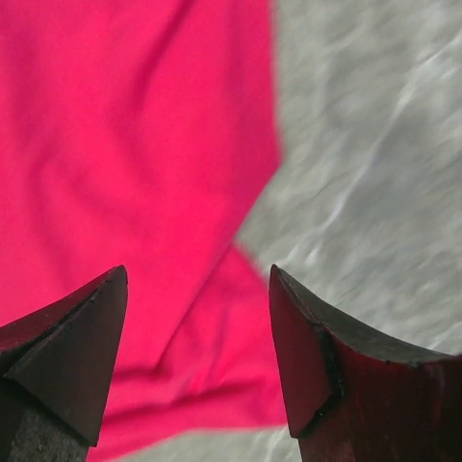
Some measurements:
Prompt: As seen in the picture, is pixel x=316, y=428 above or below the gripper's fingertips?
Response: Pixel x=316, y=428 appears below the gripper's fingertips in the picture.

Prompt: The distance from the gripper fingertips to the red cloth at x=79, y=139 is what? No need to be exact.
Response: The fingertips are 160 mm from the red cloth.

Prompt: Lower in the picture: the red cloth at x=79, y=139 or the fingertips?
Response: The fingertips are lower in the picture.

